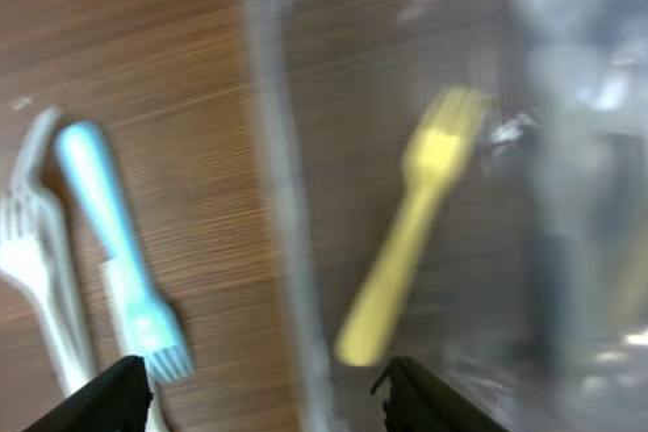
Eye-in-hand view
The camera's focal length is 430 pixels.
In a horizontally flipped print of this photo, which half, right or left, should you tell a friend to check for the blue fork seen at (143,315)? right
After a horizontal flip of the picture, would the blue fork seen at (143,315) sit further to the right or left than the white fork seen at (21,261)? left
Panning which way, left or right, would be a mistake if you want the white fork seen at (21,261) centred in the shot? right
